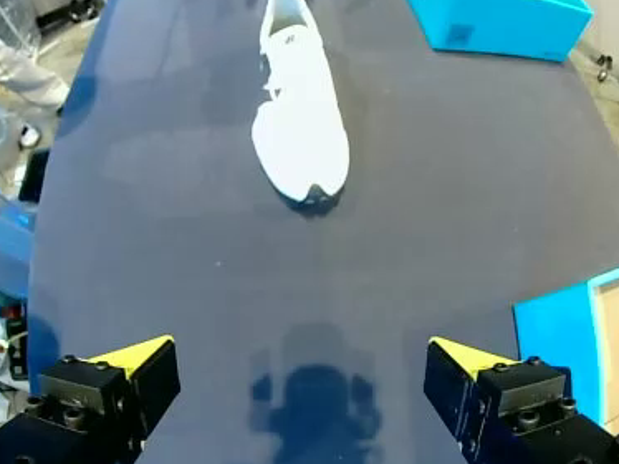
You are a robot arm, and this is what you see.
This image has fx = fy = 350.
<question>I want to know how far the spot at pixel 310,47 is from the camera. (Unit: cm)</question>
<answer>Approximately 36.3 centimetres.</answer>
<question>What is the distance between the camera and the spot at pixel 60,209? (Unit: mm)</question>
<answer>Approximately 415 millimetres.</answer>
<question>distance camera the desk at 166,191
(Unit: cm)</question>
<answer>Approximately 42.0 centimetres.</answer>
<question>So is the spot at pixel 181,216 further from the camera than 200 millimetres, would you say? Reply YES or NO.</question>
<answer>YES.</answer>
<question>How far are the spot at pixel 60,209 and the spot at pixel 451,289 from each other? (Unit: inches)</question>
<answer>Approximately 21.1 inches.</answer>
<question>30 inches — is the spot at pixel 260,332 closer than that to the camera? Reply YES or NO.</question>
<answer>YES.</answer>
